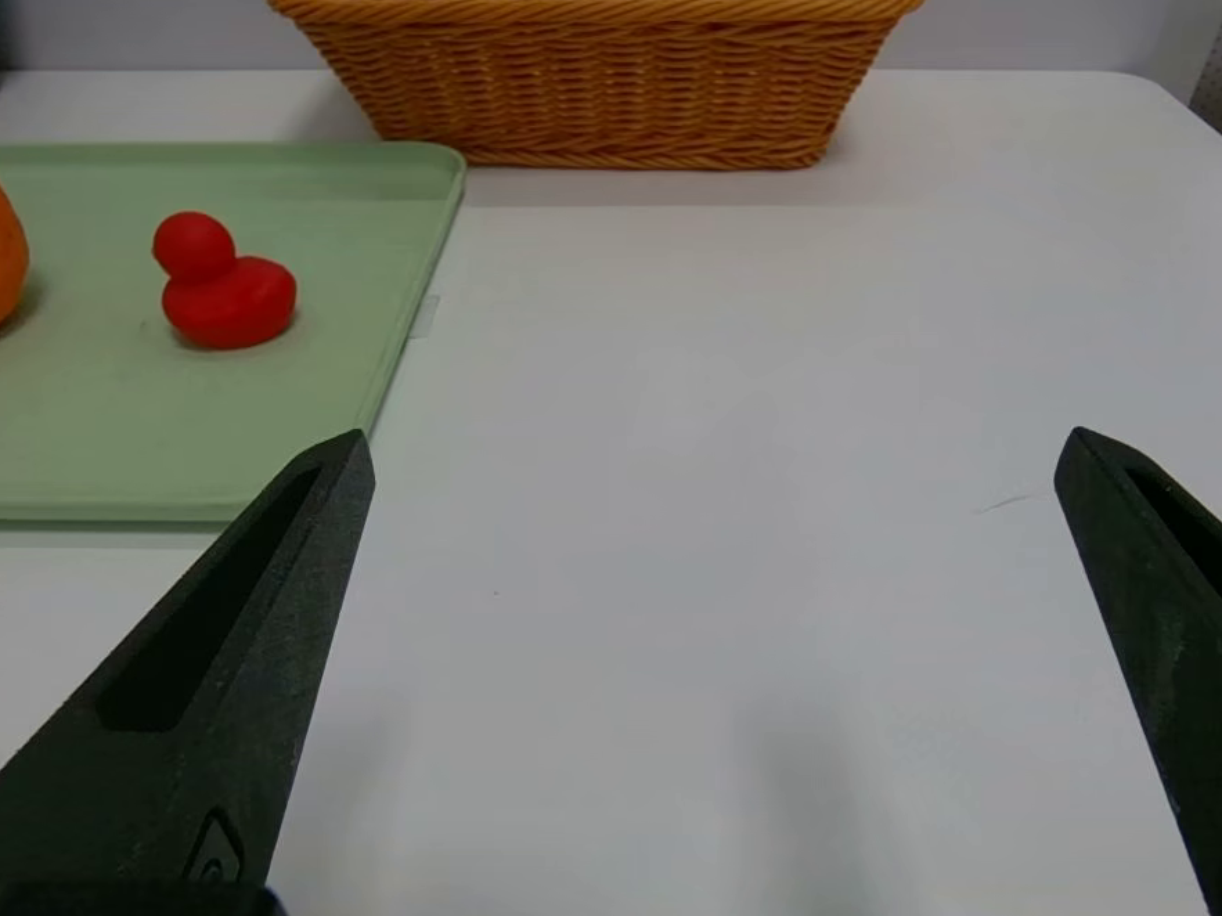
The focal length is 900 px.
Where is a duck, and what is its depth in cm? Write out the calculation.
Location: (220, 282)
Opposite edges: (179, 337), (238, 255)
Size in pixels = √((238 - 179)² + (337 - 255)²) = 101 px
True size ≈ 3.6 cm
Distance from the camera = focal length × true size / size in pixels = 900 × 3.6 / 101 = 32.1 cm
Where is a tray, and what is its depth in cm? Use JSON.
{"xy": [89, 449], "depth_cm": 28.6}
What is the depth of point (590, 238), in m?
0.394
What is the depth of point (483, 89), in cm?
41.9
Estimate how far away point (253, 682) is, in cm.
8.3
